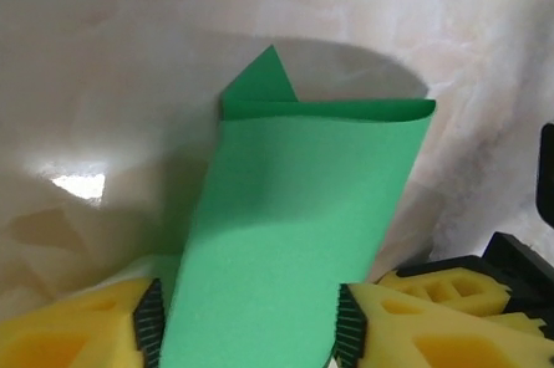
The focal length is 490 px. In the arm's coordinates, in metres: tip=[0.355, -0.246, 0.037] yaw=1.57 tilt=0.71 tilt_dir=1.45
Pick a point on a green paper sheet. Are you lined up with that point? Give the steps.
Green paper sheet: pixel (306, 178)
Where the gripper would land if lowered straight down: (201, 256)
Offset right in the picture ≈ 0.023 m
Offset up in the picture ≈ 0.015 m
Picture right, in the arm's axes = (cos(yaw), sin(yaw)) = (cos(1.57), sin(1.57)) = (0.001, 1.000)
Picture up, in the arm's axes = (-sin(yaw), cos(yaw)) = (-1.000, 0.001)
Move = offset right × picture right + offset up × picture up = 0.023 × (0.001, 1.000) + 0.015 × (-1.000, 0.001) = (-0.015, 0.023) m
Goal = tip + move = (0.355, -0.246) + (-0.015, 0.023) = (0.340, -0.223) m
Length of the move = √((-0.015)² + 0.023²) = 0.027 m
Lined up (within 0.02 m)? 0.027 ≥ 0.02, so no
